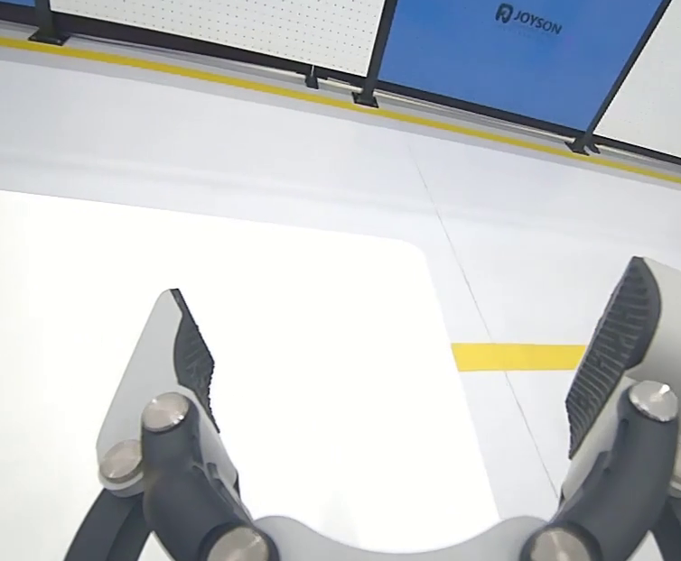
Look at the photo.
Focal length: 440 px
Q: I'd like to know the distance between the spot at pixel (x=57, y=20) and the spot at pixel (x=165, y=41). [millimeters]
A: Around 448 mm
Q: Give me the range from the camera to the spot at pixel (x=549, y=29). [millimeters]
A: Around 2125 mm
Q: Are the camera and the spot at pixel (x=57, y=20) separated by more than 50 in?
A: Yes
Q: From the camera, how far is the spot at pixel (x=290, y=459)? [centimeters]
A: Around 34.1 cm
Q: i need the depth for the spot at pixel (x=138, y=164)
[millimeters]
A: Around 1557 mm
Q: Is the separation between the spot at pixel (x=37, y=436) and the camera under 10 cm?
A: No
